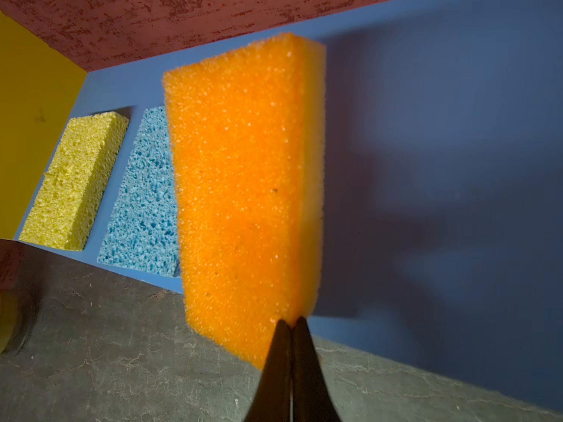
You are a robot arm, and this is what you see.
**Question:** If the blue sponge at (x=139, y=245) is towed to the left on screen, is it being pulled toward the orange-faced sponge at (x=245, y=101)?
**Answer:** no

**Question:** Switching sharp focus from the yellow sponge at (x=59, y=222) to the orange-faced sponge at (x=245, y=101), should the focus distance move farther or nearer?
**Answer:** nearer

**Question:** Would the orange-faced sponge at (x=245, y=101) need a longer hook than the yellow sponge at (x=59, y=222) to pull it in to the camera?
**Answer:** no

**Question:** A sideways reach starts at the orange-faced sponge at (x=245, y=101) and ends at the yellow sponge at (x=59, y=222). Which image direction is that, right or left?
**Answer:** left

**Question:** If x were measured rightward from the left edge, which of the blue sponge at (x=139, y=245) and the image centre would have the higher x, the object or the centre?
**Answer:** the centre

